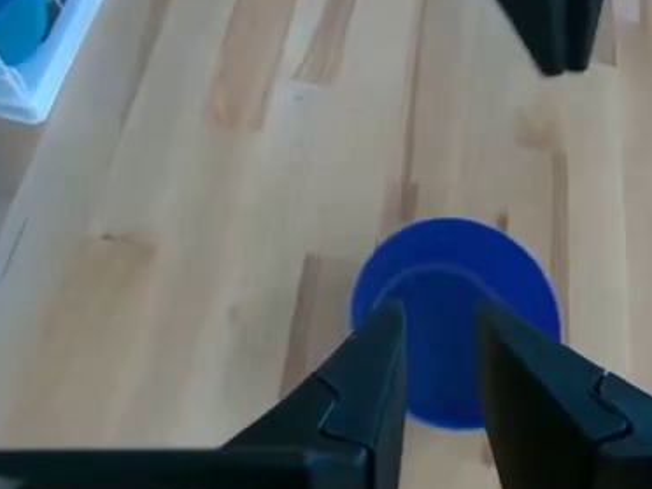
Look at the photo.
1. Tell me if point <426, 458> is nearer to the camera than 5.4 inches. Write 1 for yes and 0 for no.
0
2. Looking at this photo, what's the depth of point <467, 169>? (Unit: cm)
39.2 centimetres
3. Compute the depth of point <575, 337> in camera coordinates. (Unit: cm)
35.2 centimetres
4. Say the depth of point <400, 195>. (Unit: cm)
38.2 centimetres
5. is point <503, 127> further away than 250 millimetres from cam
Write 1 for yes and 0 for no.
1
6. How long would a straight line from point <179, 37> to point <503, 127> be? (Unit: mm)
242 millimetres
